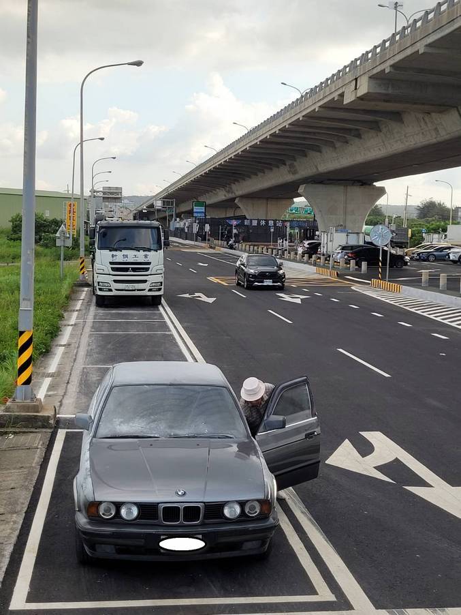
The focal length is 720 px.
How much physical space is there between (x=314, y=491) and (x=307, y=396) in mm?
1412

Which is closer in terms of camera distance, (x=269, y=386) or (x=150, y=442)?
(x=150, y=442)

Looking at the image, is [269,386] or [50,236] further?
[50,236]

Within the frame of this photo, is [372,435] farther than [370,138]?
No

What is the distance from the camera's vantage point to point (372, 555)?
636 centimetres

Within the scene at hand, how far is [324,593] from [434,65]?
88.1ft

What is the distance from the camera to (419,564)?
20.4ft

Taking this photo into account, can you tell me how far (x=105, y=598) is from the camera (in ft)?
17.8

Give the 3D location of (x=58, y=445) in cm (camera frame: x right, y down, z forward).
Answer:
(-228, 183, 955)

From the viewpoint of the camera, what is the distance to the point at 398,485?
8391 mm

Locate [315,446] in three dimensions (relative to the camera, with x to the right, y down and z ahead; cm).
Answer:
(83, 136, 702)

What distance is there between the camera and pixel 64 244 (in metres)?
31.5

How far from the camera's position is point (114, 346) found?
58.3 ft

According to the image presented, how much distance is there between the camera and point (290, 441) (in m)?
6.91

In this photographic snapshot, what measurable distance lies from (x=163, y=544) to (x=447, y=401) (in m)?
8.46

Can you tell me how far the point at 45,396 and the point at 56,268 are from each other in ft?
94.4

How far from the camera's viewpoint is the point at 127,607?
209 inches

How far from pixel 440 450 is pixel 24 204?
697 centimetres

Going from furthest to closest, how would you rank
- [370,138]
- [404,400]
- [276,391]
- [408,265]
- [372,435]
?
[408,265] > [370,138] > [404,400] > [372,435] > [276,391]

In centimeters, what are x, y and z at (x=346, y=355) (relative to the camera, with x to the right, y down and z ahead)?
(276, 114, 1716)

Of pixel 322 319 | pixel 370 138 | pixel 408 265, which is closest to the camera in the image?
pixel 322 319

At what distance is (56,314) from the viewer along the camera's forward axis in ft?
70.3

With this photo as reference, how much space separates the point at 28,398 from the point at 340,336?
1144 cm
